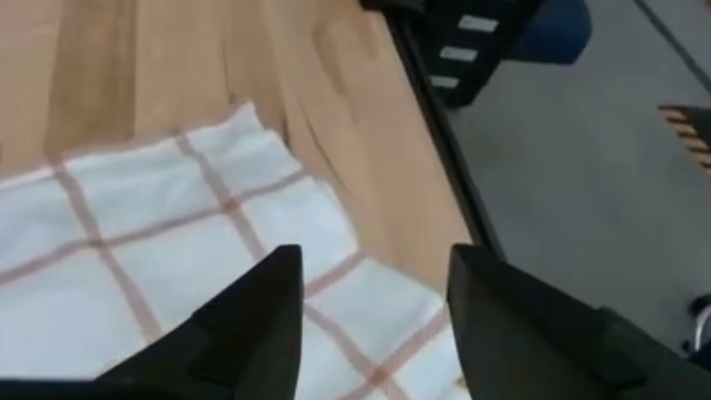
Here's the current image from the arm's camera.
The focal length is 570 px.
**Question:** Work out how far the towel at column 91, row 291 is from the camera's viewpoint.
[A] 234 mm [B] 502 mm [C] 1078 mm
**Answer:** [A]

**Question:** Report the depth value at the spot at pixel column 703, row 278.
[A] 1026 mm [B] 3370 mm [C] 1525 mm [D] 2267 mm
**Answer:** [C]

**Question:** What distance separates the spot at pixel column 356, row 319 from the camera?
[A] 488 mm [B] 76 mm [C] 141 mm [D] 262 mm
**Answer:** [D]

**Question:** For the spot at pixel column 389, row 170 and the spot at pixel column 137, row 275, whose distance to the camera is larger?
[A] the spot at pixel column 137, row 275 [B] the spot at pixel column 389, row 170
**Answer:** [B]

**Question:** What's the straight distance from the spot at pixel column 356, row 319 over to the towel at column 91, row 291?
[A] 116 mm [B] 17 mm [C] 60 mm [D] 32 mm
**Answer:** [A]

